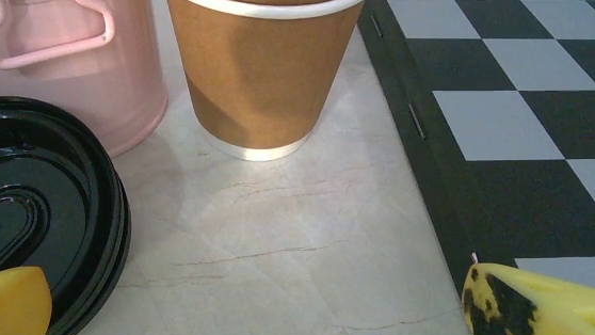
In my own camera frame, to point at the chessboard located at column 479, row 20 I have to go up.
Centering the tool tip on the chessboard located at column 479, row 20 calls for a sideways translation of 5 in right.
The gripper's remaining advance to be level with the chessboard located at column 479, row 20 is 6 in.
